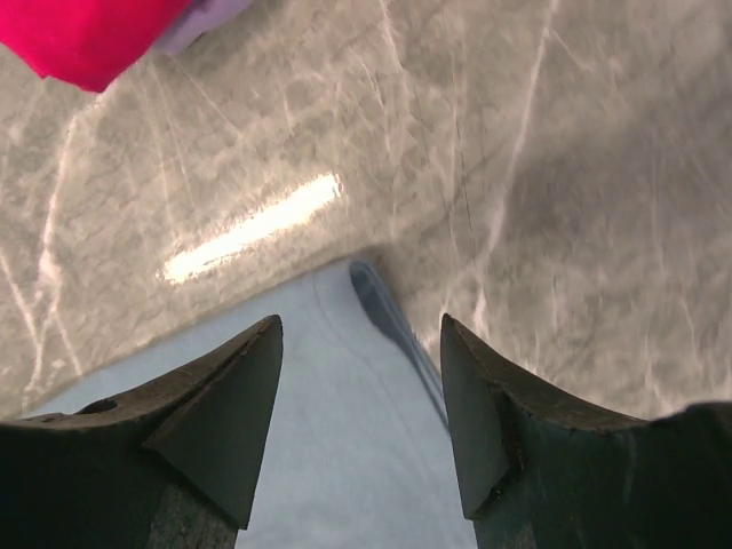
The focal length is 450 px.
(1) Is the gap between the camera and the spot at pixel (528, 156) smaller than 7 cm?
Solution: No.
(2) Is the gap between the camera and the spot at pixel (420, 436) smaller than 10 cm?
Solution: No.
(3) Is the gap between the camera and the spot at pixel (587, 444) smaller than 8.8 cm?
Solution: Yes.
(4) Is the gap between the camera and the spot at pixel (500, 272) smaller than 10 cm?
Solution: No.
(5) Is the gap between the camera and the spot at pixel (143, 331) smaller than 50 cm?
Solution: Yes.
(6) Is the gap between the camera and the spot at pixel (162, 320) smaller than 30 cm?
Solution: Yes.
